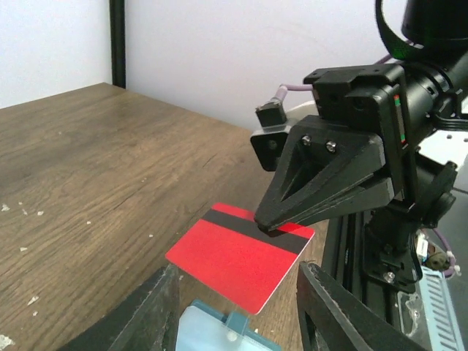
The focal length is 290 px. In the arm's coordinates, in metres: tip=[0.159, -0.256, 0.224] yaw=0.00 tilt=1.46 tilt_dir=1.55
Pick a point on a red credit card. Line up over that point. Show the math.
Red credit card: at (243, 262)
Spot straight below the gripper: below the image
Error right in the image: about 0.009 m
Error up in the image: about 0.045 m
Image right, in the arm's axes = (cos(yaw), sin(yaw)) = (cos(0.00), sin(0.00)) = (1.000, 0.000)
Image up, in the arm's axes = (-sin(yaw), cos(yaw)) = (0.000, 1.000)
Move = error right * image right + error up * image up = 0.009 * (1.000, 0.000) + 0.045 * (0.000, 1.000) = (0.009, 0.045) m
Target = tip + move = (0.159, -0.256) + (0.009, 0.045) = (0.168, -0.211) m
Length of the move = sqrt(0.009^2 + 0.045^2) = 0.046 m
Lined up to begin with (within 0.02 m)? 0.046 >= 0.02, so no
